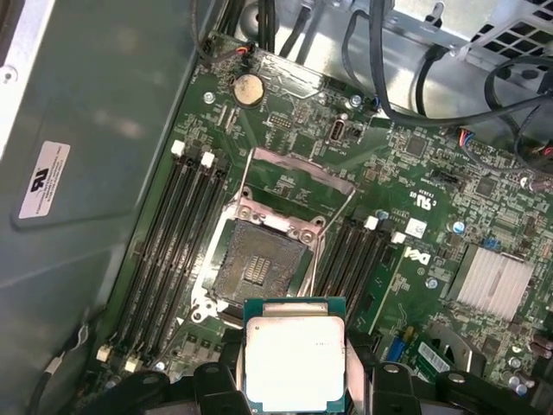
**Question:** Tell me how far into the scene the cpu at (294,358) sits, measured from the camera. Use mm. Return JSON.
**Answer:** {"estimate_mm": 142}

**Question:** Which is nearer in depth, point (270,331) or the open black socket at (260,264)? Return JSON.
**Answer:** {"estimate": "point (270,331)"}

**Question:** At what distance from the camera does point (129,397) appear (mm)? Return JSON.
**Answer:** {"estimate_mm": 92}

